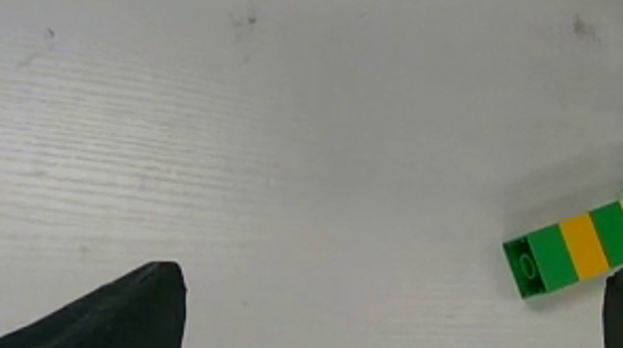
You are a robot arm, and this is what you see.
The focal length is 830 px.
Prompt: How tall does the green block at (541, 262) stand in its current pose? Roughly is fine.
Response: Approximately 0.03 meters

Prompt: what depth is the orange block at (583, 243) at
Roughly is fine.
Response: Approximately 0.42 meters

